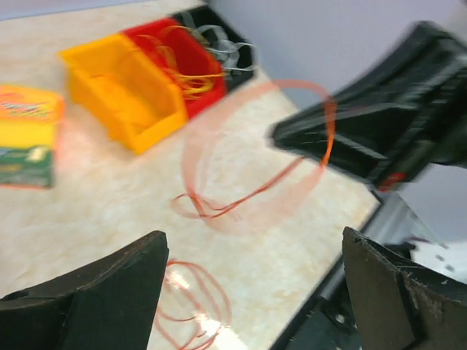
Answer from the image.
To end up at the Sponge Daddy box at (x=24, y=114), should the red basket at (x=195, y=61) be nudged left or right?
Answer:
Left
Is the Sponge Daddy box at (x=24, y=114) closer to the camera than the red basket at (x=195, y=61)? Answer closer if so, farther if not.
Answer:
Closer
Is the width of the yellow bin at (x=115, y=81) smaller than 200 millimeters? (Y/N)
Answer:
Y
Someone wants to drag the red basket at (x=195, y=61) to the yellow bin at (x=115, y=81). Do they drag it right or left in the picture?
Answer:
Left
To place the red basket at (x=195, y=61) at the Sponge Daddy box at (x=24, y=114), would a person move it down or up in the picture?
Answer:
Down
